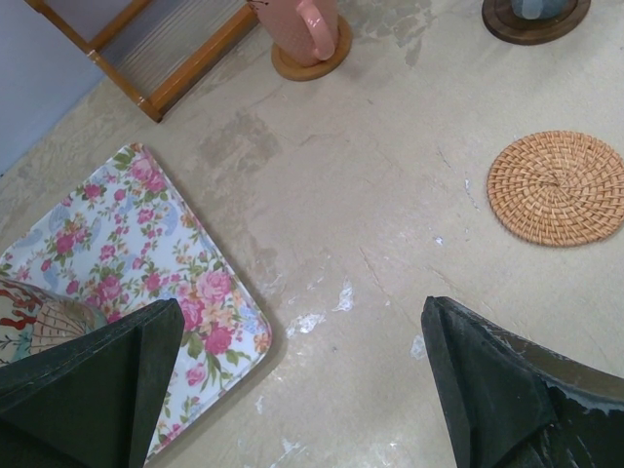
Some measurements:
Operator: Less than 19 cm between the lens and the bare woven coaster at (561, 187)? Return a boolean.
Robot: false
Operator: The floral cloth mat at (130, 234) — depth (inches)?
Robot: Approximately 17.1 in.
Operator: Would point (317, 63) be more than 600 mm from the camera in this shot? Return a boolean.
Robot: false
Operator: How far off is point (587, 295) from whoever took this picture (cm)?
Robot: Roughly 28.0 cm from the viewpoint.
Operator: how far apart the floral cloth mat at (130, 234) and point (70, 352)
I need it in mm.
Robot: It comes to 365 mm.
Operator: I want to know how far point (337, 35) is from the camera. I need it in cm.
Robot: About 42.2 cm.
